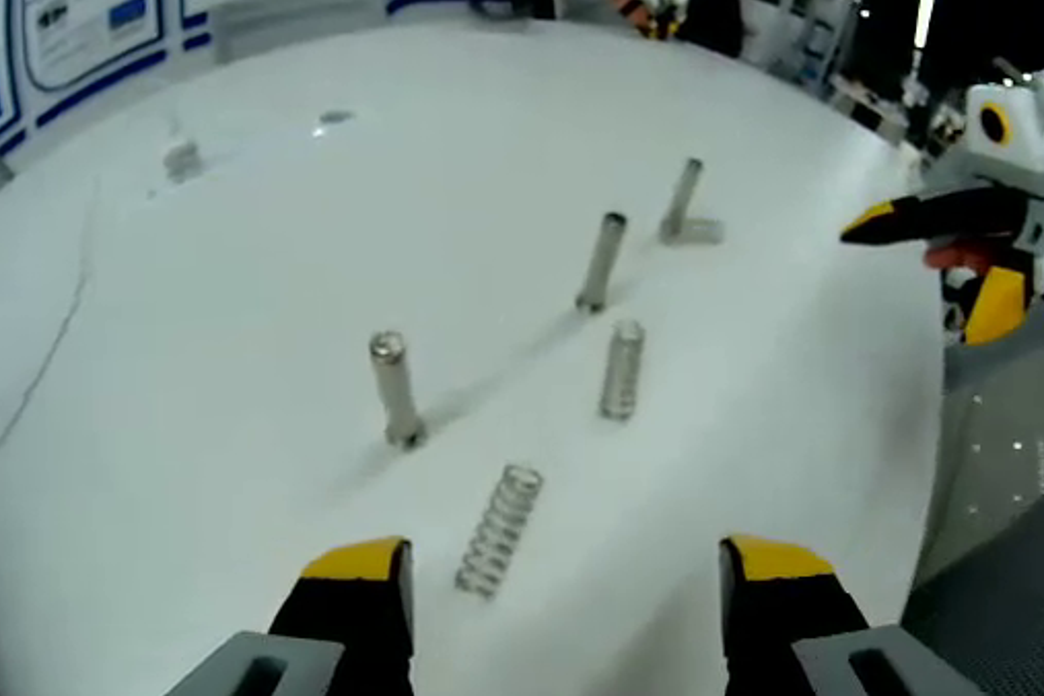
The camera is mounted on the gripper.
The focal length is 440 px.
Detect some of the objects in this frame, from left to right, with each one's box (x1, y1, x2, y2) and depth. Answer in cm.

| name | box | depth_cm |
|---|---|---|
| metal bolt | [369, 332, 426, 449] | 15.9 |
| metal spring | [455, 465, 544, 599] | 14.2 |
| metal bolt | [575, 212, 626, 313] | 23.3 |
| metal spring | [599, 319, 645, 420] | 19.4 |
| metal bolt | [659, 159, 702, 243] | 30.6 |

